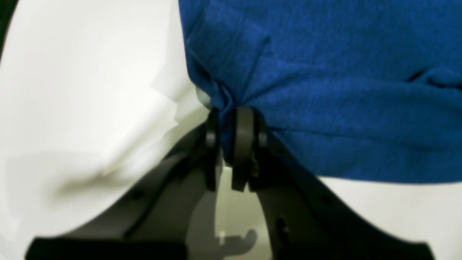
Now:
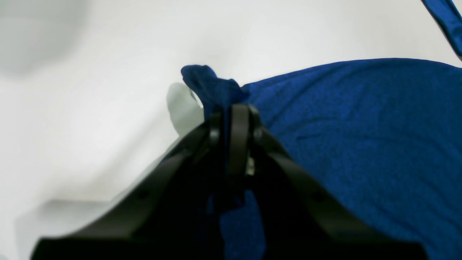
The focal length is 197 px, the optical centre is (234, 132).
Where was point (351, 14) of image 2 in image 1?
out of view
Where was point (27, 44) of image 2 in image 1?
out of view
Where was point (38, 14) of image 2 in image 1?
out of view
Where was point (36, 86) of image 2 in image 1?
out of view
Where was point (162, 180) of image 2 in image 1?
on the gripper
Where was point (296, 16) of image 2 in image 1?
out of view
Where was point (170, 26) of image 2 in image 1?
out of view
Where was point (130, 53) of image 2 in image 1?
out of view
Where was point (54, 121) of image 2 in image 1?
out of view
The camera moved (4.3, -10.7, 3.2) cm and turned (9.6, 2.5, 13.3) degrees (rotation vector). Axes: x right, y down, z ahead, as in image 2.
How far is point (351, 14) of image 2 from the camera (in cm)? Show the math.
Match in image 1: out of view, so can't triangulate
Depth: about 20.4 cm
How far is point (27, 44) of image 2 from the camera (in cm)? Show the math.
Match in image 1: out of view, so can't triangulate
Depth: about 11.6 cm
